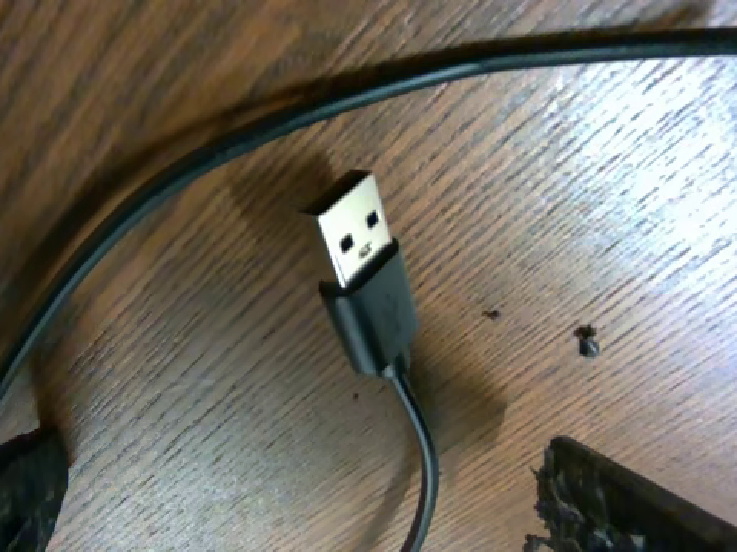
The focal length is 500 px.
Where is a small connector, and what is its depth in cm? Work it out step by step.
Position in the image: (367, 299)
Endpoints: (320, 286), (405, 265)
Apparent size = √((405 - 320)² + (286 - 265)²) = 88 px
Physical size ≈ 1.4 cm
Distance from the camera = focal length · physical size / apparent size = 500 · 1.4 / 88 = 8.0 cm
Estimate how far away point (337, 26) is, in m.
0.066
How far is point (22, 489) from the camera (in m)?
0.080
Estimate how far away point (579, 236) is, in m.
0.084
